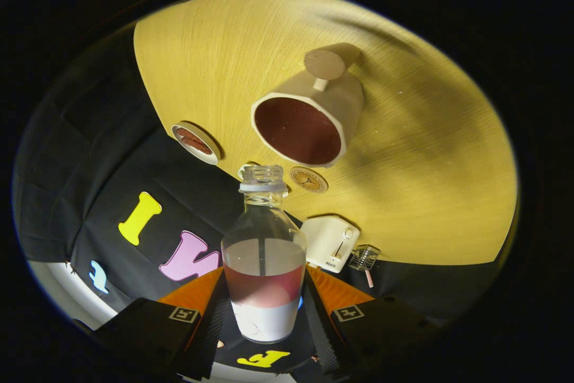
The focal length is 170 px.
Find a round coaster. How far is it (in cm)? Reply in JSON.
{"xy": [309, 180], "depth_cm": 43.4}
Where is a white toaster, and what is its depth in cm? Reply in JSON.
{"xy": [329, 242], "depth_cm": 44.3}
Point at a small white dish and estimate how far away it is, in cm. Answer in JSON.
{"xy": [195, 142], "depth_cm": 55.6}
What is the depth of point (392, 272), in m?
0.782
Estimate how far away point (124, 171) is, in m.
0.761
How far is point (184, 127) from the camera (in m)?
0.438
